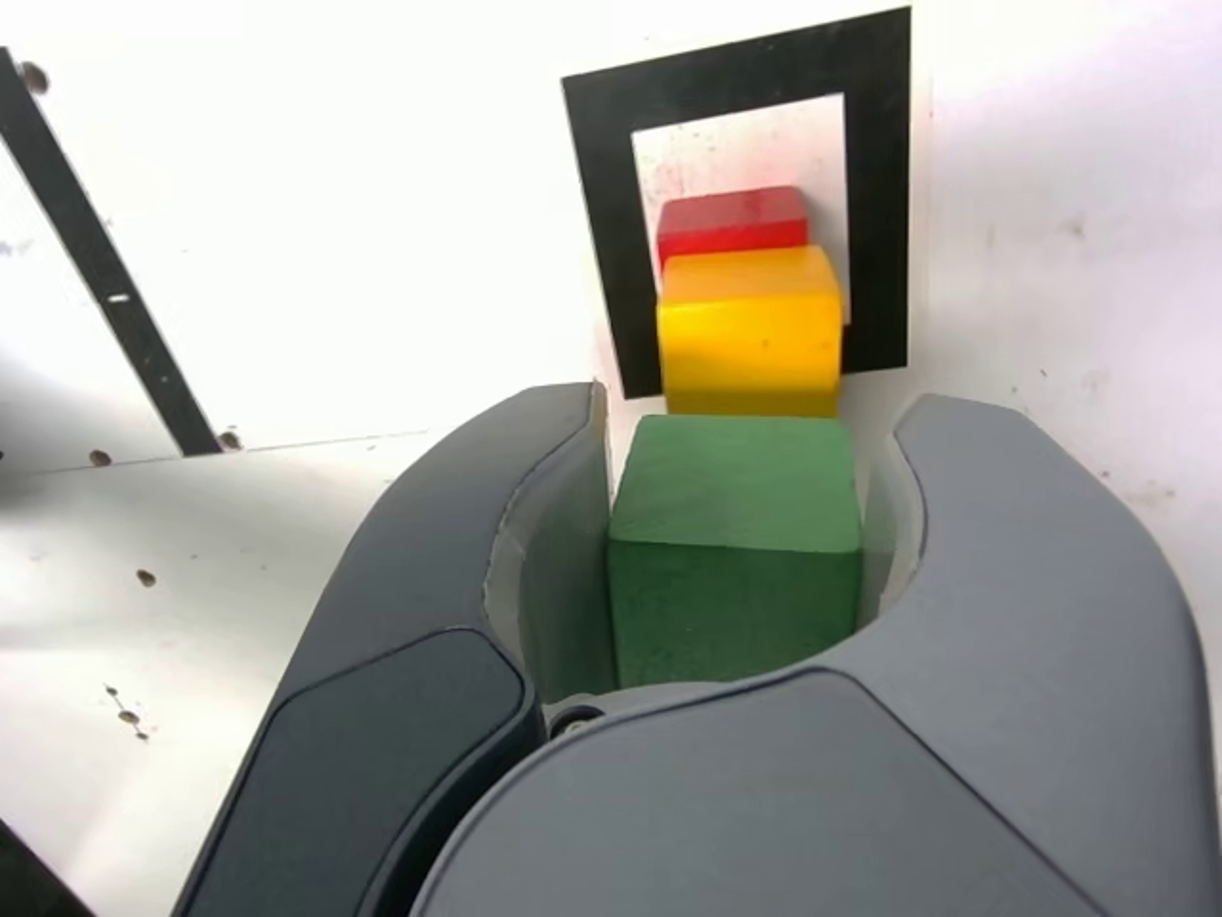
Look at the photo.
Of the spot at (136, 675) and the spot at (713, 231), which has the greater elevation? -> the spot at (713, 231)
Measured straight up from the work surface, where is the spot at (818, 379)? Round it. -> 8 cm
